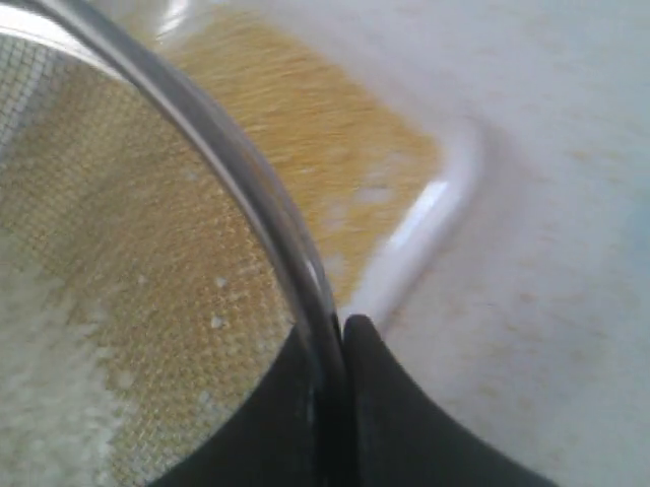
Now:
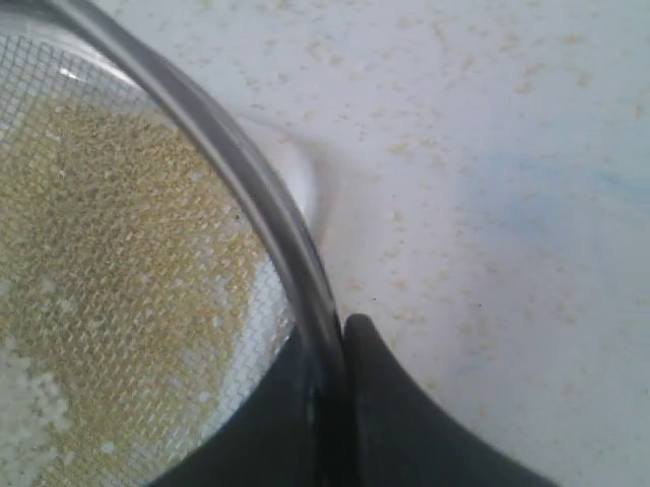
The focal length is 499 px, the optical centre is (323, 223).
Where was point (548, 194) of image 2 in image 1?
out of view
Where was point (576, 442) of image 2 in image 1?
out of view
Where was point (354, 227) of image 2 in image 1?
[495, 223]
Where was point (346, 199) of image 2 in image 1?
[496, 191]
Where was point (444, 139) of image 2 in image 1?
[626, 153]
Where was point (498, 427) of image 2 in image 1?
[584, 467]
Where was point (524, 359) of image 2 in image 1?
[636, 408]
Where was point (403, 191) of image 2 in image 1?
[562, 198]
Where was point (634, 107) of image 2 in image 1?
out of view
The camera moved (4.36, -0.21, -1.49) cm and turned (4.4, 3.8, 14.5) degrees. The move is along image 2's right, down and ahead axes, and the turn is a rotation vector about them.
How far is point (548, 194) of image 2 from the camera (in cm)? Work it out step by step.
In image 1: out of view, so can't triangulate
Depth: about 22.4 cm
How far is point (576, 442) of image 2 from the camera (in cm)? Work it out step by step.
In image 1: out of view, so can't triangulate
Depth: about 23.4 cm
